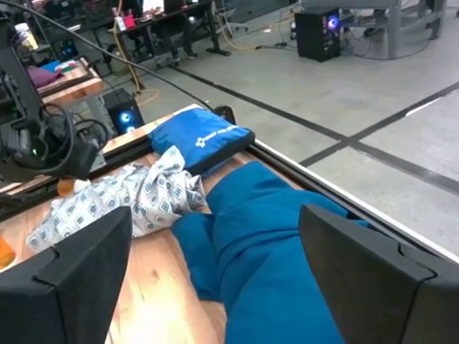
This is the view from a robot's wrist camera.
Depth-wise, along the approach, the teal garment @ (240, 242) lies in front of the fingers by 21.4 cm.
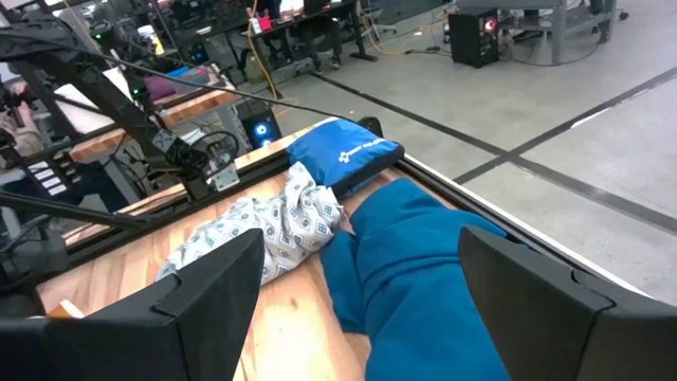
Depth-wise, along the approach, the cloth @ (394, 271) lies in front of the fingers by 21.1 cm.
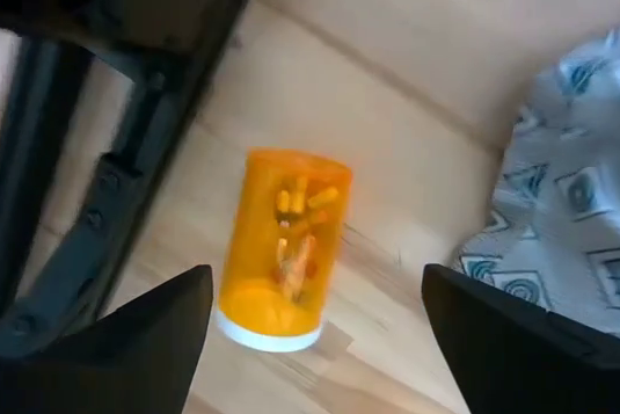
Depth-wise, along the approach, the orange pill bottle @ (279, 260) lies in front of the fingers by 2.1 cm.
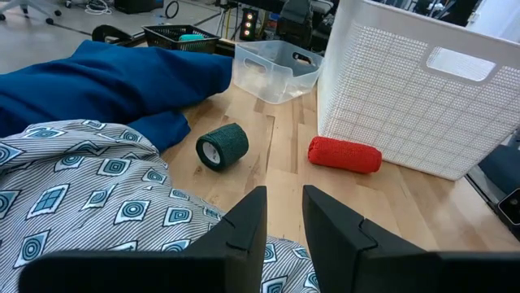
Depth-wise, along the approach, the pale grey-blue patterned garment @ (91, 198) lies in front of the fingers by 4.5 cm.
